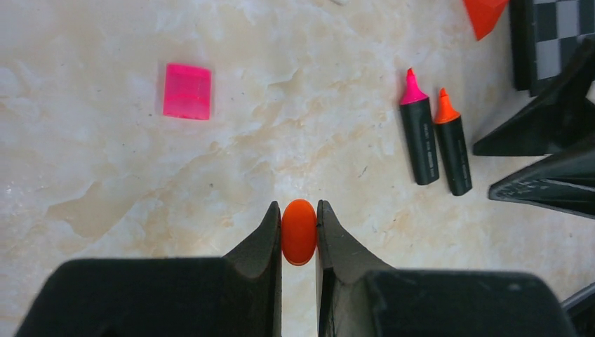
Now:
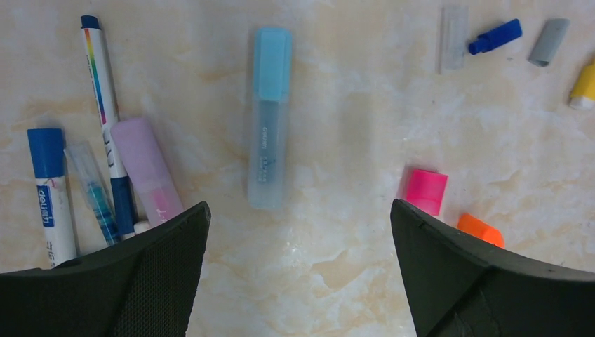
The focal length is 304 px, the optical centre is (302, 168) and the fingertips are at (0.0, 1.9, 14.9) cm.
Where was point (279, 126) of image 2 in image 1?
out of view
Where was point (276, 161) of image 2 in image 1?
out of view
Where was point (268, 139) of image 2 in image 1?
out of view
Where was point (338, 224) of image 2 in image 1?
[77, 147]
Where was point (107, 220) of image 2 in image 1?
out of view
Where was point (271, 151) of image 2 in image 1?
out of view
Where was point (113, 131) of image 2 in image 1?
out of view
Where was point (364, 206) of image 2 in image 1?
[112, 120]
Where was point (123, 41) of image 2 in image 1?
out of view
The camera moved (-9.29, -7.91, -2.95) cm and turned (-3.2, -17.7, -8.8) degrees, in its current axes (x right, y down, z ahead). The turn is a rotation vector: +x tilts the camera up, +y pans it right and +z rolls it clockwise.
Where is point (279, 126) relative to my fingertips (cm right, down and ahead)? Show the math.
Match in image 1: out of view, so can't triangulate
Depth ≈ 20.1 cm
Right of the camera = (x - centre x) * depth / focal length = (279 - 302) * 20.1 / 304 = -1.5 cm
Down from the camera = (y - centre y) * depth / focal length = (126 - 168) * 20.1 / 304 = -2.8 cm
From the fingertips = (right, down, depth) - fingertips = (-1.5, -2.8, 20.1) - (0.0, 1.9, 14.9) = (-1.5, -4.7, 5.2) cm
If I closed now, would that point be between the fingertips? no
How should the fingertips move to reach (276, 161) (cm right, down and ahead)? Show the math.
Match in image 1: out of view, so can't triangulate
Depth ≈ 20.4 cm
Right of the camera = (x - centre x) * depth / focal length = (276 - 302) * 20.4 / 304 = -1.7 cm
Down from the camera = (y - centre y) * depth / focal length = (161 - 168) * 20.4 / 304 = -0.5 cm
From the fingertips = (right, down, depth) - fingertips = (-1.7, -0.5, 20.4) - (0.0, 1.9, 14.9) = (-1.7, -2.4, 5.5) cm
If I closed now, would that point be between the fingertips? no
